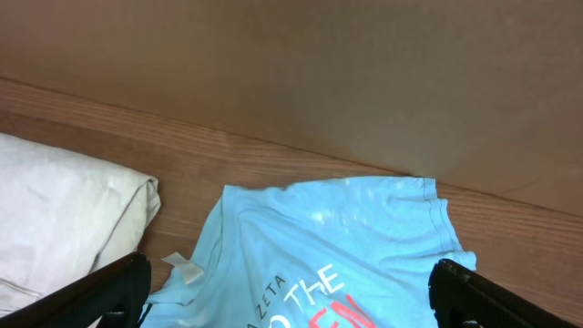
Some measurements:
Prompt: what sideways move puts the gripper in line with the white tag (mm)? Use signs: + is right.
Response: -131

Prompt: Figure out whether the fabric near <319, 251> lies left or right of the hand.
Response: right

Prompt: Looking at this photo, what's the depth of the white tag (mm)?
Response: 373

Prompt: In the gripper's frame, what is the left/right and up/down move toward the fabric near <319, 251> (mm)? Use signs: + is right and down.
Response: [+37, +213]

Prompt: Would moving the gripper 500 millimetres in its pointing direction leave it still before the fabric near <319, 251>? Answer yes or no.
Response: no

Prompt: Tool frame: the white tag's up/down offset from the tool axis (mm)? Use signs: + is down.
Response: +212

